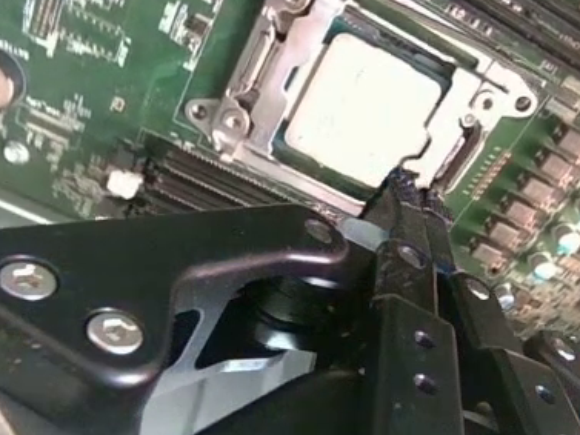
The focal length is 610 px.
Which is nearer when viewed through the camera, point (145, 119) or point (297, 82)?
point (297, 82)

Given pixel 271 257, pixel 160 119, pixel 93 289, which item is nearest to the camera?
pixel 93 289

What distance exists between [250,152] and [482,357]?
0.137 meters

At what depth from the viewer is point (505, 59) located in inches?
7.59

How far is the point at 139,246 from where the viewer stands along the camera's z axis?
3.43 inches

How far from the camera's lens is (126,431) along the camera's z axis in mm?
72

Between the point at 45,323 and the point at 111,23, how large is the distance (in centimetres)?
15.6

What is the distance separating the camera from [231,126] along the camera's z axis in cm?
20.9

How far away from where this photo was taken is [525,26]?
184 mm

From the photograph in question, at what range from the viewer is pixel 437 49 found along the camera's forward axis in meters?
0.192

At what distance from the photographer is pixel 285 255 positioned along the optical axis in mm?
100

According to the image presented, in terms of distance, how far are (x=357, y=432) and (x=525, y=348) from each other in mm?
51

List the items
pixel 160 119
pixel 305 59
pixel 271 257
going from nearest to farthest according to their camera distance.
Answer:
pixel 271 257 → pixel 305 59 → pixel 160 119

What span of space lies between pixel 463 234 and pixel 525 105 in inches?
2.11

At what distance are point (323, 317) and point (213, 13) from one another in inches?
4.89

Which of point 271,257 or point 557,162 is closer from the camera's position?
point 271,257

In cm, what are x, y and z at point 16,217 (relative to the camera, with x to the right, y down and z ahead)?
(-9.9, 0.0, 23.4)

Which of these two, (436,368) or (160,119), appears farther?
(160,119)

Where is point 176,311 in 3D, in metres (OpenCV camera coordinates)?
(-0.015, 0.013, 0.086)

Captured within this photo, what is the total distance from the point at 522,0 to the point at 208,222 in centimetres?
13.5

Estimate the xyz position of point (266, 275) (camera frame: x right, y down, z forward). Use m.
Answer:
(-0.004, 0.009, 0.099)

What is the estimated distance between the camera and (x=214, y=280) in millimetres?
91

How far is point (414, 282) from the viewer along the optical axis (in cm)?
11.1
